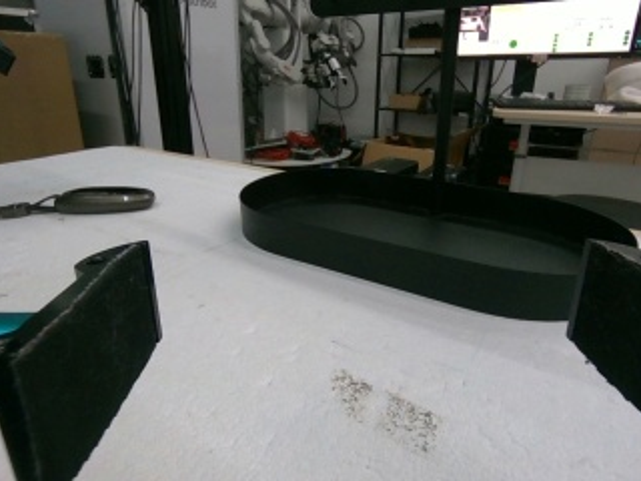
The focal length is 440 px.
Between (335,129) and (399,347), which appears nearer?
(399,347)

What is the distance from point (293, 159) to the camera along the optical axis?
3.031 metres

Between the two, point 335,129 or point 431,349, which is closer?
point 431,349

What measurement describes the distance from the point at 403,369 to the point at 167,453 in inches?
4.19

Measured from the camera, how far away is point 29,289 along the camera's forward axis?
273 mm

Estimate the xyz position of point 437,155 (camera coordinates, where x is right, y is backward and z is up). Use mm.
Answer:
(100, -372, 73)

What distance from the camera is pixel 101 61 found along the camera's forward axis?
2.100 meters

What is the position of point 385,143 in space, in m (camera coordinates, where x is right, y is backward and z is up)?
(0.422, -2.829, 0.630)

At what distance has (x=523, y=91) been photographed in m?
1.674

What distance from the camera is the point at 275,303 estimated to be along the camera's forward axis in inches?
10.19

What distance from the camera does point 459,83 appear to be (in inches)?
117.95

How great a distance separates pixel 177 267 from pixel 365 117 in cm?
336.3

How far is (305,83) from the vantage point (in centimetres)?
300.1

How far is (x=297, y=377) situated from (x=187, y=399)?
0.159 feet

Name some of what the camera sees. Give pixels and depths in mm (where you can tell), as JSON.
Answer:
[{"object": "fob", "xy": [97, 201], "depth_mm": 405}, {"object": "tray", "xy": [433, 241]}]

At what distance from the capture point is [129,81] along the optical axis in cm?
178.6

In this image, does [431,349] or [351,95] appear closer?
[431,349]

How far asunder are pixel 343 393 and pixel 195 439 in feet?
0.207
